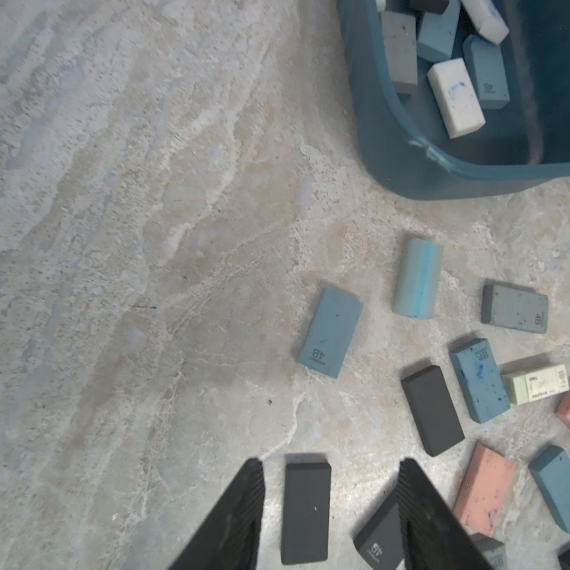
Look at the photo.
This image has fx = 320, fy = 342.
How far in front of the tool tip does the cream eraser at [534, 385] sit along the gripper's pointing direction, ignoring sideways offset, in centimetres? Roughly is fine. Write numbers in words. Ten centimetres
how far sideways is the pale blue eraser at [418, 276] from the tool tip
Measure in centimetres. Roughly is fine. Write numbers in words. Five centimetres to the right
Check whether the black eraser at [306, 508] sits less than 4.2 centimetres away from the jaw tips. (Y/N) N
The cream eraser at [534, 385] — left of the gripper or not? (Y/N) N
